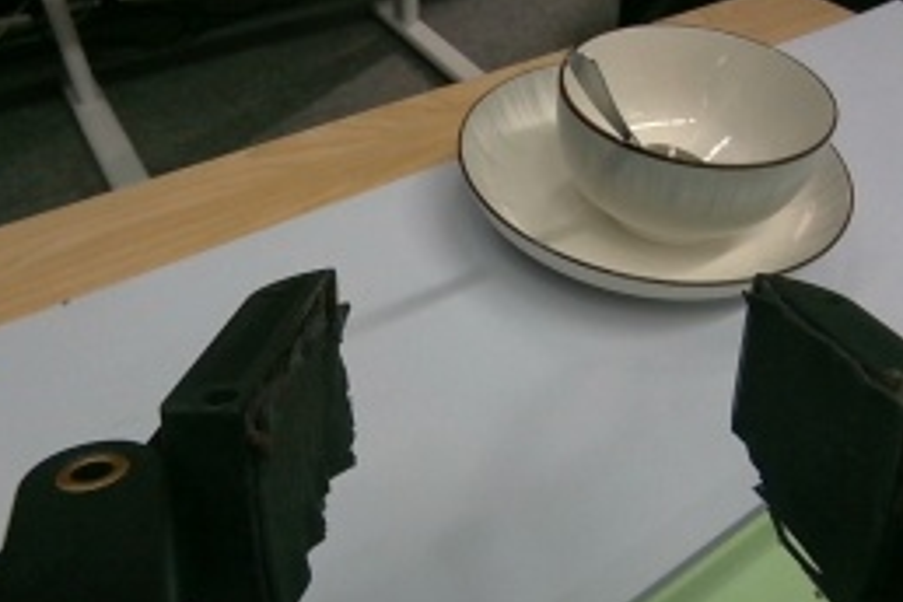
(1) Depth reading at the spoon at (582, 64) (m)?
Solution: 0.341 m.
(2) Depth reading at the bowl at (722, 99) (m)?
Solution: 0.355 m.
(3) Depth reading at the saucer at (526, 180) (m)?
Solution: 0.375 m.
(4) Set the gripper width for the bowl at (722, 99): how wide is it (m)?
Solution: 0.108 m.
